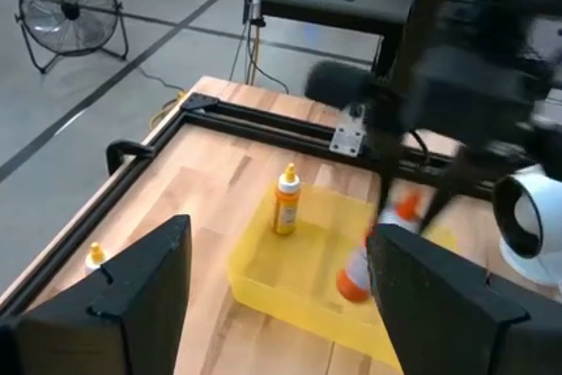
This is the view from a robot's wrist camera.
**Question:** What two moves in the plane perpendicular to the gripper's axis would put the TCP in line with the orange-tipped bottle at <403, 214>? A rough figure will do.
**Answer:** 10 centimeters to the right, 9 centimeters down

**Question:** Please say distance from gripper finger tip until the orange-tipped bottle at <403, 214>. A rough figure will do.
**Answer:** approximately 22 centimeters

